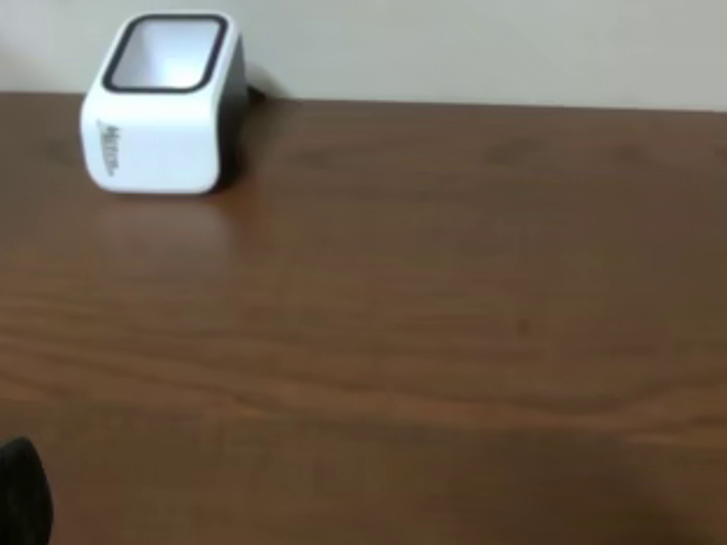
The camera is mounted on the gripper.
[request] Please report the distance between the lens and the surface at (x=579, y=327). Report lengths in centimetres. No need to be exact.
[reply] The surface at (x=579, y=327) sits about 37 centimetres away.
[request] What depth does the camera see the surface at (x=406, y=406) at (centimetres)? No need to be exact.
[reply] The camera is 34 centimetres from the surface at (x=406, y=406).
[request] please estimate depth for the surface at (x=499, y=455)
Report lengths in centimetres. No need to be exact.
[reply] 31 centimetres or so.
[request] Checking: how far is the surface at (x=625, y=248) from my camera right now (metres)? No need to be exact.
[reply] I'd say 0.43 metres.
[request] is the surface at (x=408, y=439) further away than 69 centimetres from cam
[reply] Nope.
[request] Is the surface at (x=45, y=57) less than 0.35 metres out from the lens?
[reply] Nope.
